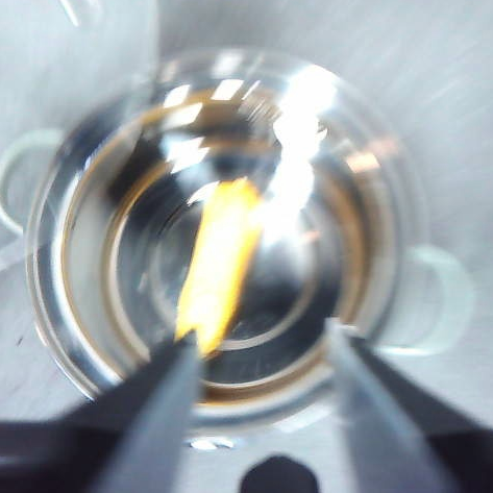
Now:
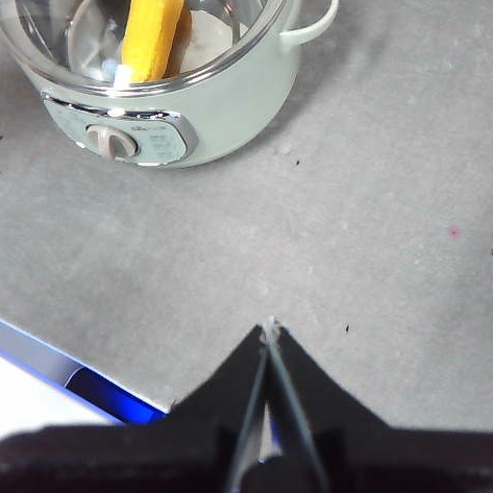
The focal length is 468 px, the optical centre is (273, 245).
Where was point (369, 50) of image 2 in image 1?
[458, 270]
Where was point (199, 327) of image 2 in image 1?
out of view
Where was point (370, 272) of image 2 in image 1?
out of view
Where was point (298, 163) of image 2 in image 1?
hidden
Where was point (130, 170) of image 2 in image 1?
hidden
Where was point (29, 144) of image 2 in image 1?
hidden
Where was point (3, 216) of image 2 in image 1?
hidden
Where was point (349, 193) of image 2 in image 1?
hidden
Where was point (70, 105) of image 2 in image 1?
hidden
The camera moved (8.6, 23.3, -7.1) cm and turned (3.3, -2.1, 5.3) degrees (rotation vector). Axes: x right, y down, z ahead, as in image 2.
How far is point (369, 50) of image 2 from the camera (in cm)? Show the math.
Same point in image 1: (458, 270)
Lens distortion: small
Corrected for the turn = (458, 270) rotated by (-3.3, 2.1, -5.3) degrees = (482, 279)
Parallax in y = 279 − 50 = 229 px
Pixels from centre = 279 − 245 = 34 px
Depth = (focal length × move down − pixels from centre × move ahead) / parallax = (468 × 23.3 − 34 × (-7.1)) / 229 = (10904.4 − (-241.4)) / 229 = 11145.8 / 229 = 48.7 cm
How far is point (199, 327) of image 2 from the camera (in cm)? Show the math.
Same point in image 1: out of view, so can't triangulate
Estimated depth ≈ 42.0 cm
